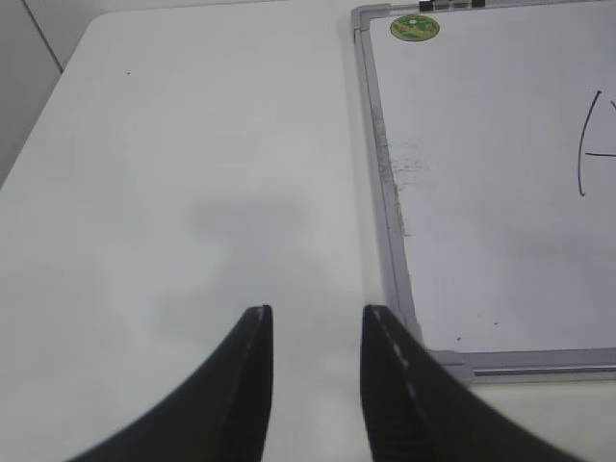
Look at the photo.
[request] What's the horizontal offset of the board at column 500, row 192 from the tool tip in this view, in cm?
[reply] Right 15.0 cm
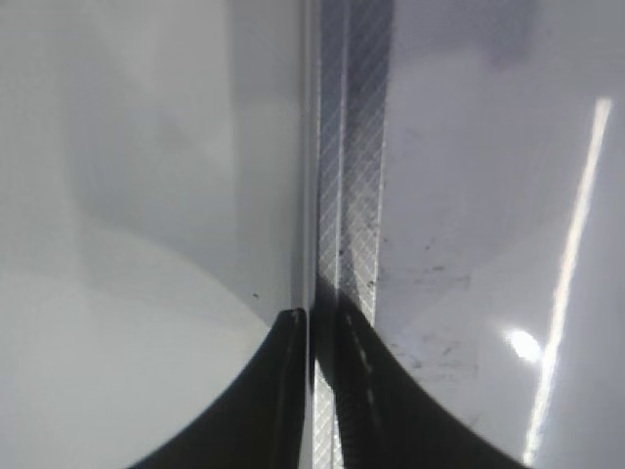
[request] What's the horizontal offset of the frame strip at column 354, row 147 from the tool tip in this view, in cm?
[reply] Right 0.7 cm
